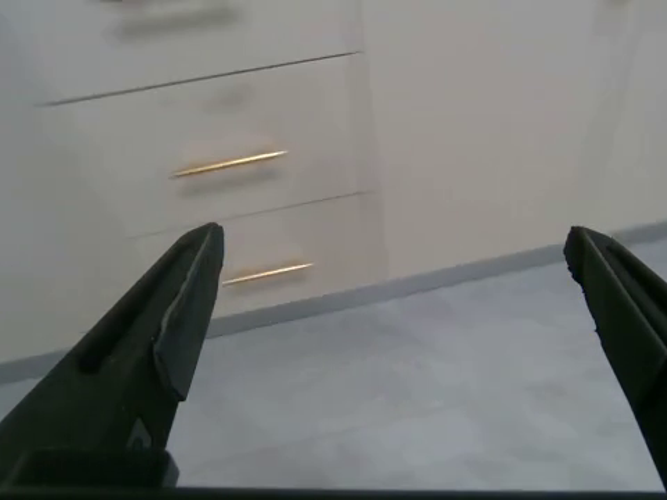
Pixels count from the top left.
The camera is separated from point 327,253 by 88 centimeters.
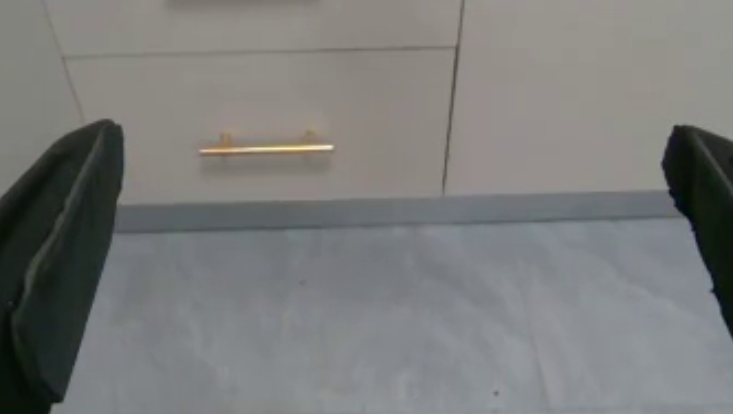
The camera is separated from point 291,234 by 99 centimeters.
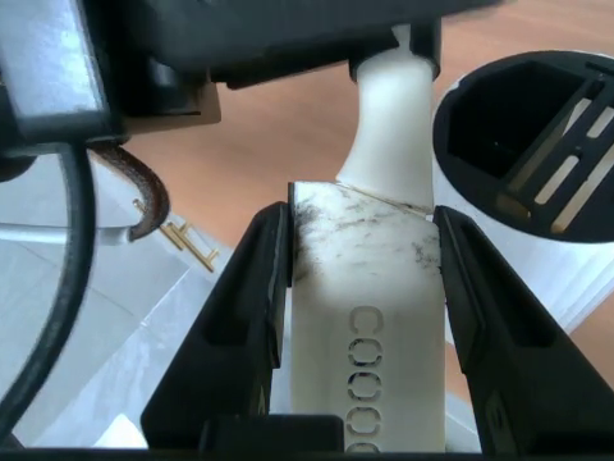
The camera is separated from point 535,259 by 20 centimeters.
